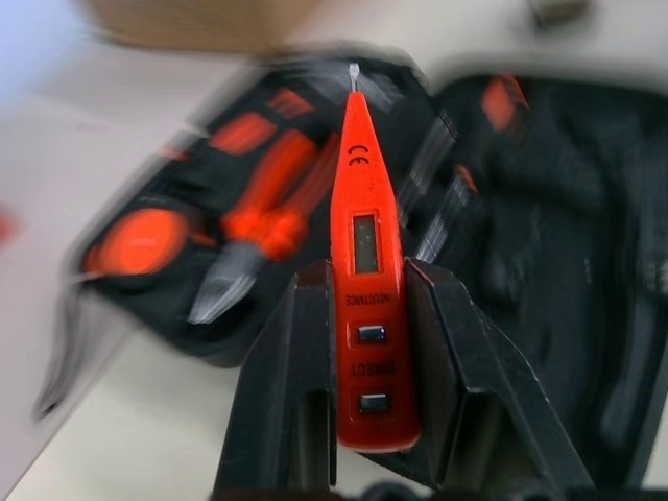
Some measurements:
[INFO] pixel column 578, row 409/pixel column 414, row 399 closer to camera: pixel column 414, row 399
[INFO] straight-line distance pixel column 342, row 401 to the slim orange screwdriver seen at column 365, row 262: 1 inch
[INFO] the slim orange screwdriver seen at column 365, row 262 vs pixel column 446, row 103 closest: the slim orange screwdriver seen at column 365, row 262
